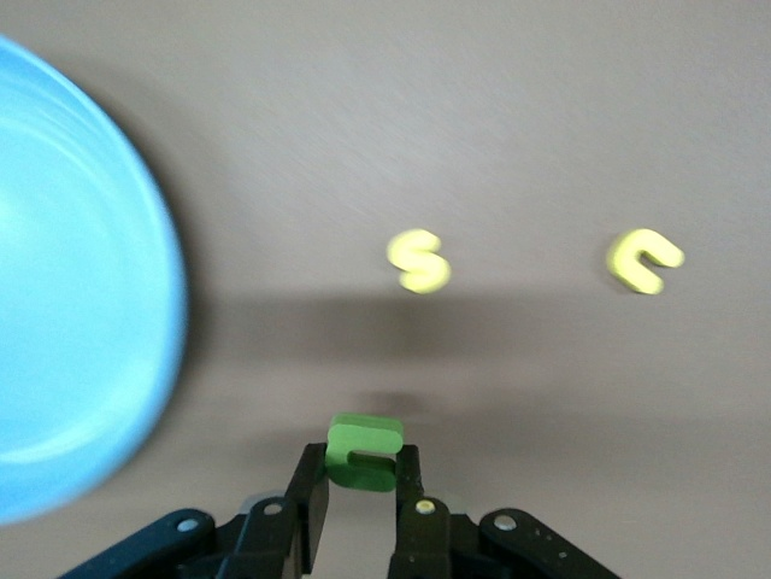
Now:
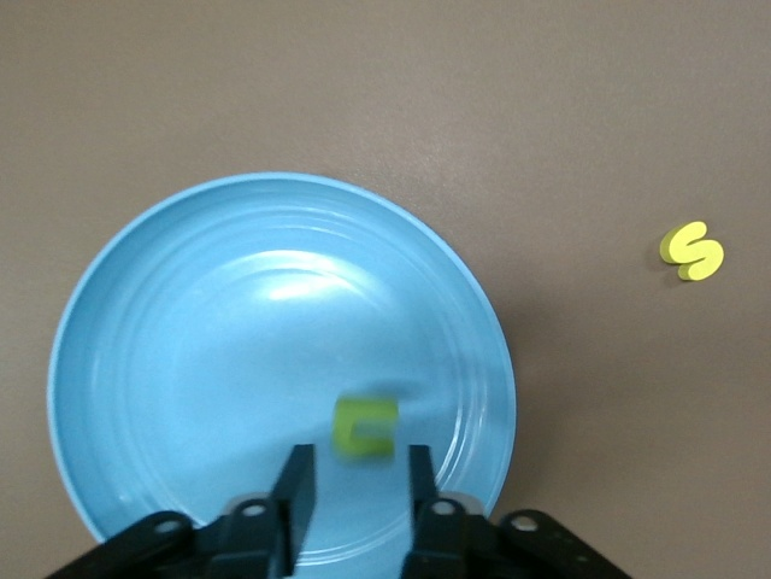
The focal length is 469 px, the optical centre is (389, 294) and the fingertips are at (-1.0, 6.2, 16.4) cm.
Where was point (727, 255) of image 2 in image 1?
[454, 276]
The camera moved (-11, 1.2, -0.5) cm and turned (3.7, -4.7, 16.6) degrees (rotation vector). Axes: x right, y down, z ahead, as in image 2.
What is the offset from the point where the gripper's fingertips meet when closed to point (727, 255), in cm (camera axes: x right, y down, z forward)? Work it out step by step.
Match in image 1: (454, 276)
Lens distortion: small
Corrected for the turn = (454, 276) rotated by (-3.7, 4.7, -16.6) degrees = (489, 282)
Disparity in x = 489 - 727 = -238 px
Pixels from centre = 489 - 389 = 100 px
Depth = (focal length * move right - pixels from centre * move ahead) / disparity = (469 * (-11) - 100 * (-0.5)) / (-238) = (-5159 - (-50)) / (-238) = -5109 / (-238) = 21.5 cm
Right of the camera ~ 15.7 cm
Down from the camera ~ -1.8 cm
Offset = (right, down, depth) - fingertips = (15.7, -1.8, 21.5) - (-1.0, 6.2, 16.4) = (16.7, -8.0, 5.1) cm
Would closing now pinch that exact spot? no
